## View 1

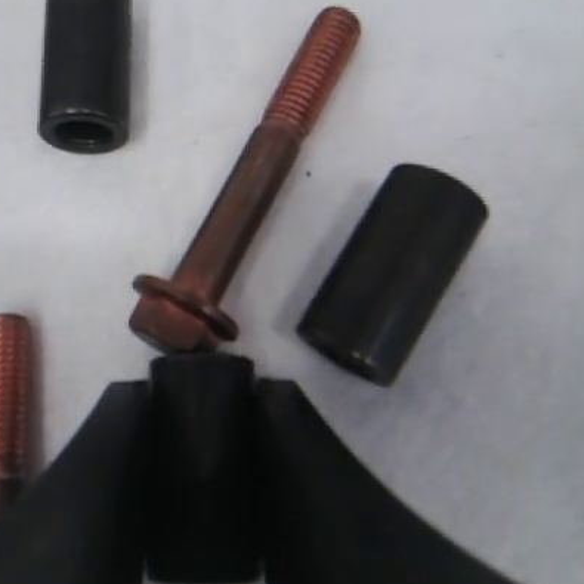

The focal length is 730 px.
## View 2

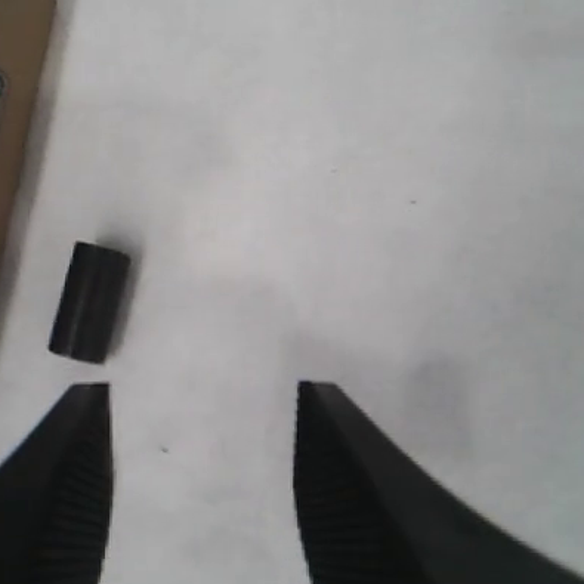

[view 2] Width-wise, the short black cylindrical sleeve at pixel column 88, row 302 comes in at 1.7 centimetres.
